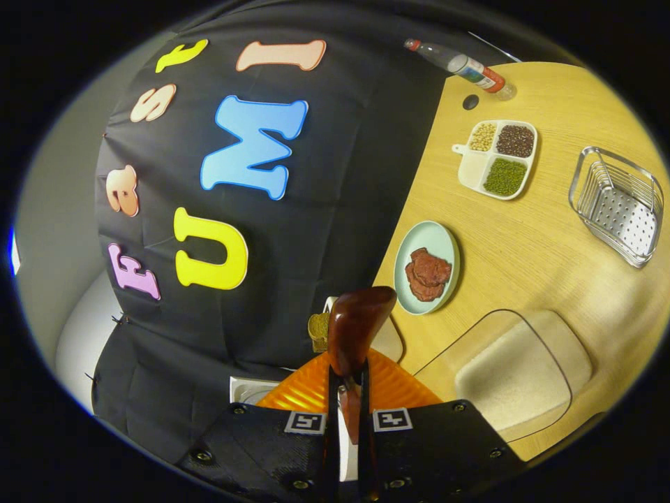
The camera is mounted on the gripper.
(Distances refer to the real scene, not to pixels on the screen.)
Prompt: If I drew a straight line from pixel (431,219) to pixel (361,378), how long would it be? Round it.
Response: 18 in

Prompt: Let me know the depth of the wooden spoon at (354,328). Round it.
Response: 4 in

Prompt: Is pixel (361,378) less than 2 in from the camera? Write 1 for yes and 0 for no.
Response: 0

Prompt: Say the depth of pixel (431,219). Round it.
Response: 19 in

